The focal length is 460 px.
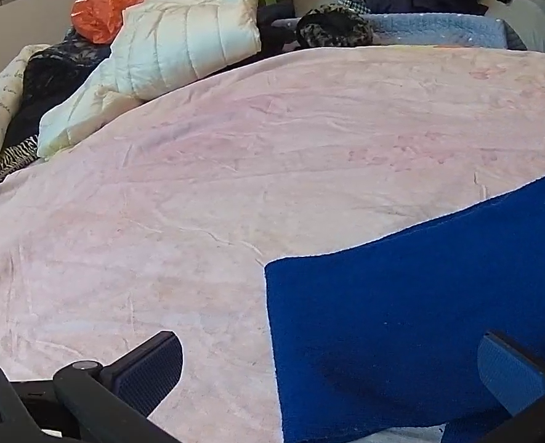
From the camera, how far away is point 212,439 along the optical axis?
22.2 cm

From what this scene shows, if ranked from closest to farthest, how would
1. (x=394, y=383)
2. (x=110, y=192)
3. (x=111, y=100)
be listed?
(x=394, y=383) → (x=110, y=192) → (x=111, y=100)

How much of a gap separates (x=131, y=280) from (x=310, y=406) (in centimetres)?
19.8

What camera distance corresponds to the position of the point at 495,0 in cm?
160.2

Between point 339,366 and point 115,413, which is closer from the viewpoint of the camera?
point 115,413

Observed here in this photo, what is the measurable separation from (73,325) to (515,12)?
1926mm

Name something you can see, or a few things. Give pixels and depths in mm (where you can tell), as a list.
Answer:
- pink bedspread (226, 185): 439 mm
- blue knit sweater (521, 302)
- white quilted jacket (189, 44): 778 mm

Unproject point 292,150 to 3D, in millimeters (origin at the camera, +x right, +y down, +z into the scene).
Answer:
(20, -73, 475)

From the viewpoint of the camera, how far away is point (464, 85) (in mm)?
550

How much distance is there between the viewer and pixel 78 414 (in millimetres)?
79

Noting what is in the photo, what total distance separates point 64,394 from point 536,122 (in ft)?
1.645

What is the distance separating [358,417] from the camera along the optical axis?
0.191 meters

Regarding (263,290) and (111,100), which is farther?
(111,100)

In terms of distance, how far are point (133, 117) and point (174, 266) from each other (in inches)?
17.66

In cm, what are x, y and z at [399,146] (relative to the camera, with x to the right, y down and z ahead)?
(12.4, -7.4, 43.7)

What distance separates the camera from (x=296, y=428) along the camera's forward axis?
0.195 metres

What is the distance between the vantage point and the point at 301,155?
460 millimetres

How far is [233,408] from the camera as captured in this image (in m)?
0.236
